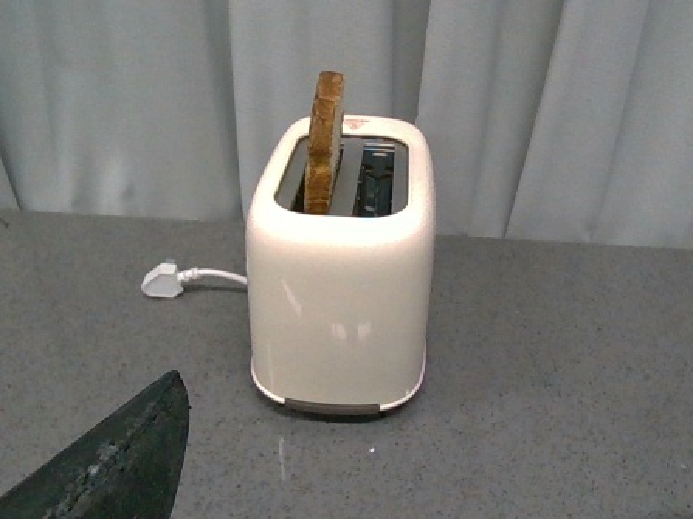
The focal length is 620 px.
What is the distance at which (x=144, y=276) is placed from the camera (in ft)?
2.034

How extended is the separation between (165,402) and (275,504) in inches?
13.22

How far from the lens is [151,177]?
2.329 ft

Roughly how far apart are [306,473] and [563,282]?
1.147ft

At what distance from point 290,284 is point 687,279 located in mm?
466

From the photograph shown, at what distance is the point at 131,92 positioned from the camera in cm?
65.5

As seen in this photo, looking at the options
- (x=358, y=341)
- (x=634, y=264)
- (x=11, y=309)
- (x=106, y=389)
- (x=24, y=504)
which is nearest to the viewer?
(x=24, y=504)

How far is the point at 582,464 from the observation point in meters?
0.426

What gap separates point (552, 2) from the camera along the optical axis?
1.872 ft

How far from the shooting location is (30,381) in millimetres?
493

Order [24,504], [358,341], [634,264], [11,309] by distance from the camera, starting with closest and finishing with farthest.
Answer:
[24,504] < [358,341] < [11,309] < [634,264]

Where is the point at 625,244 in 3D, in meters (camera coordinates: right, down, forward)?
(0.321, -0.018, 0.694)

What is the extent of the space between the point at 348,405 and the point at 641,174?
42.3 cm

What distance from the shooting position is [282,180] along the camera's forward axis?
43.6 centimetres

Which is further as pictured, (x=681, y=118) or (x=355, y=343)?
(x=681, y=118)

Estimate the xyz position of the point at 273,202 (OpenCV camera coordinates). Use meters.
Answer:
(-0.047, -0.037, 0.406)

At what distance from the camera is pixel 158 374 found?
50.1cm

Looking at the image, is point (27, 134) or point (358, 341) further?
point (27, 134)

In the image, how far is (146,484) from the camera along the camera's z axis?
85mm

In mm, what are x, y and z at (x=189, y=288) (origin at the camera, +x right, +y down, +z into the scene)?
(-150, 29, 604)

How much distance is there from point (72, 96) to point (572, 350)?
56.8 cm

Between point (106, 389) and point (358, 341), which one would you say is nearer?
point (358, 341)

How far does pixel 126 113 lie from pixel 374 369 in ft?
1.375
